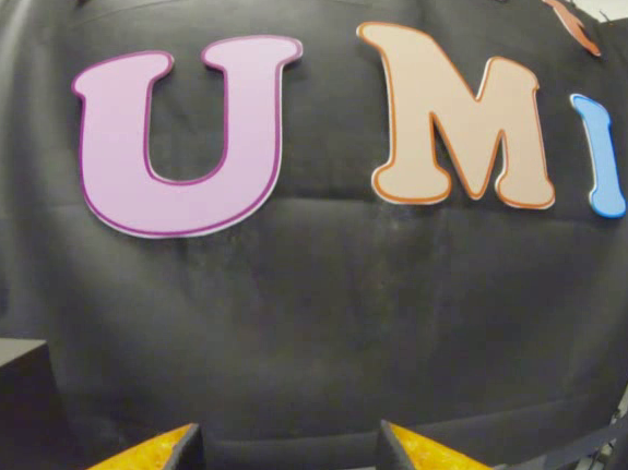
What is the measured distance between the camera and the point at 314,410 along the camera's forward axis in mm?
428

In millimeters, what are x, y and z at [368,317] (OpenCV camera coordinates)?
(70, 118, 435)

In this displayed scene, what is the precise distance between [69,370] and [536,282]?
0.717 m

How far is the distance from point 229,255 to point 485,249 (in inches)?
13.22

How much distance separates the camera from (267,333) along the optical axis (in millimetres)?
421

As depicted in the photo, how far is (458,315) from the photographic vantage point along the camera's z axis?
451mm

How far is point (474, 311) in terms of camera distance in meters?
0.454

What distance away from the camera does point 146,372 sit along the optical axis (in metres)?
0.406

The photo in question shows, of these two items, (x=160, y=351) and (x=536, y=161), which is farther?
(x=536, y=161)

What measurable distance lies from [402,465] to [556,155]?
1.914 ft

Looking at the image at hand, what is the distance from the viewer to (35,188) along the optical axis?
396 millimetres

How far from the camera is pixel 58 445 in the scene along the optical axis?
17.9cm

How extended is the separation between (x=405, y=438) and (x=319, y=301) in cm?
31.8

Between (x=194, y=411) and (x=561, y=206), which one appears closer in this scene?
(x=194, y=411)

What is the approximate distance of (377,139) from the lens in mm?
428

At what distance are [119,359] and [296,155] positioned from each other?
0.381 meters

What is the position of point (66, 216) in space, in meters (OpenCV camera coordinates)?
(-0.330, -0.045, 0.400)

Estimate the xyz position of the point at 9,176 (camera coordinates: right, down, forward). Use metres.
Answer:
(-0.452, -0.132, 0.389)

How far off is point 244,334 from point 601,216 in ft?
2.115

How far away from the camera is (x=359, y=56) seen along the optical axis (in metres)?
0.426

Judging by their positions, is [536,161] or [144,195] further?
[536,161]
